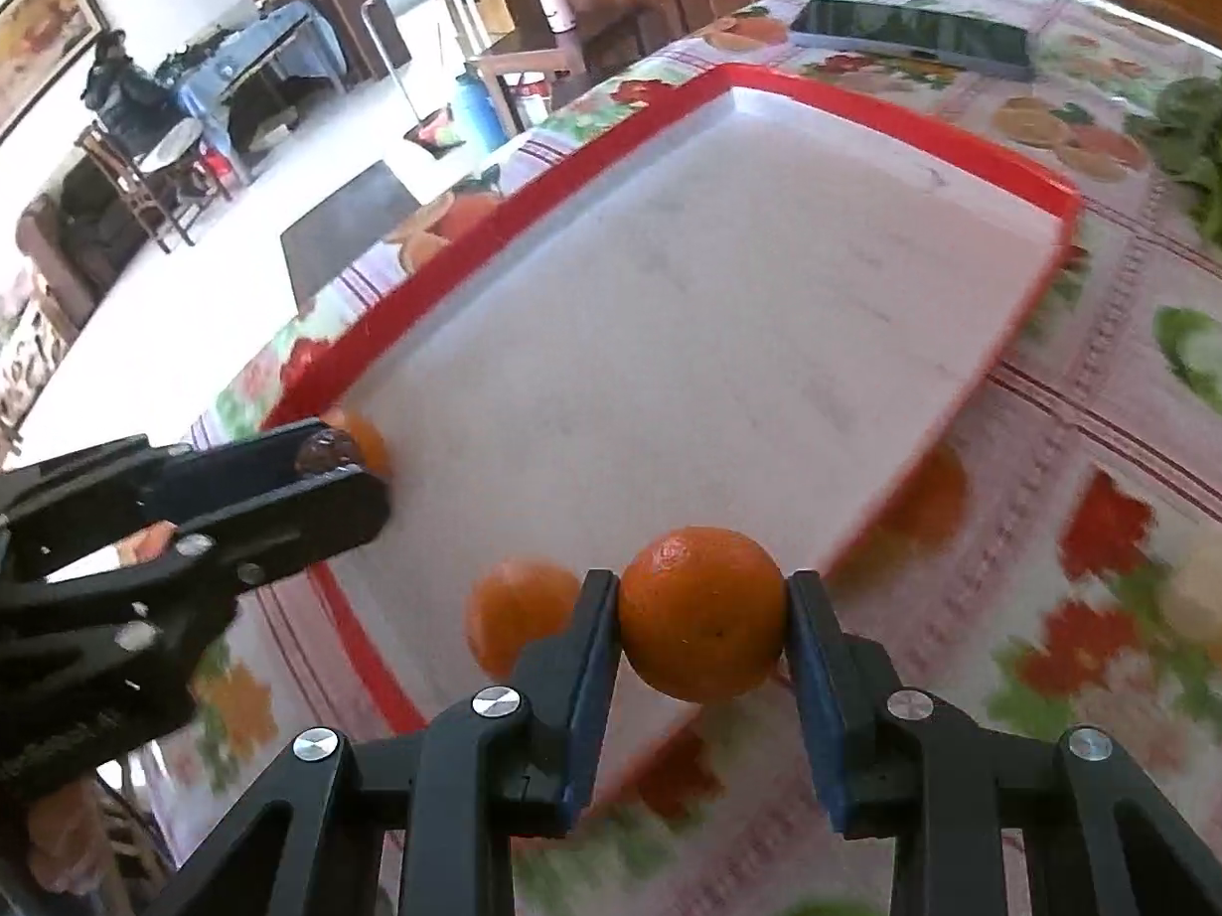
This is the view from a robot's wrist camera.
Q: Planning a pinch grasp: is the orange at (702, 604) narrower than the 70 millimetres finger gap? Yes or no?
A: yes
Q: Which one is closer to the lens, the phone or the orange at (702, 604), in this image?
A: the orange
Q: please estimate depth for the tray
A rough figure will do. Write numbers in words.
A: two hundred twenty-four millimetres
